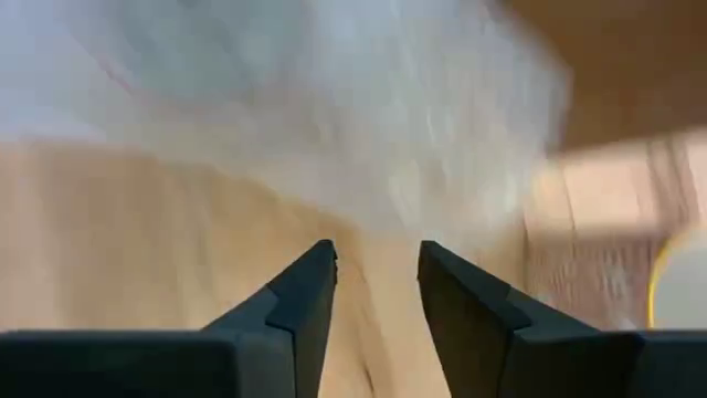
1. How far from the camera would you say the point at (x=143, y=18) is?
Approximately 205 mm.
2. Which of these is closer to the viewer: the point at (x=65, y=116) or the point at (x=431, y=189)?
Looks like the point at (x=65, y=116).
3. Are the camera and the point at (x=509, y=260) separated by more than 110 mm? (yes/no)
Yes.
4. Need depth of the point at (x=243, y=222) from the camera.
The depth is 220 mm.
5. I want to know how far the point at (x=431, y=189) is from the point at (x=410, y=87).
Roughly 72 mm.
